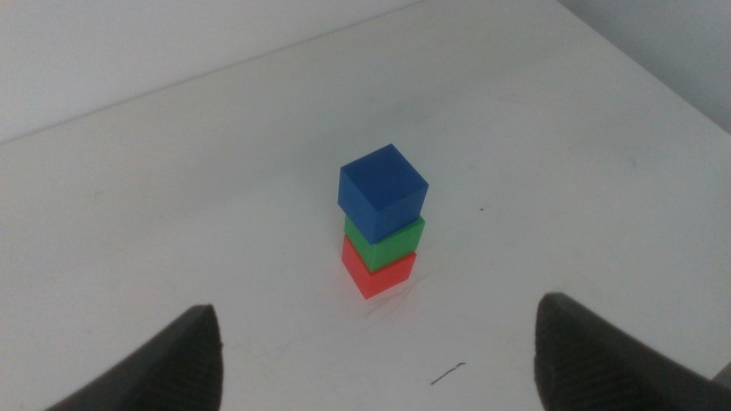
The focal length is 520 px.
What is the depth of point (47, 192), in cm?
55.4
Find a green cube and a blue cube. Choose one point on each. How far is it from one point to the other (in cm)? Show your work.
Green cube: at (382, 252), depth ≈ 44.1 cm
Blue cube: at (382, 193), depth ≈ 40.0 cm
Difference across the image ≈ 5.0 cm
Depth difference = 44.1 − 40.0 = 4.1 cm
Straight-line distance = √(difference across the image² + depth difference²) = √(5.0² + 4.1²) = 6.5 cm
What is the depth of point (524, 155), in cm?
63.7
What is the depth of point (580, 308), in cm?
10.6
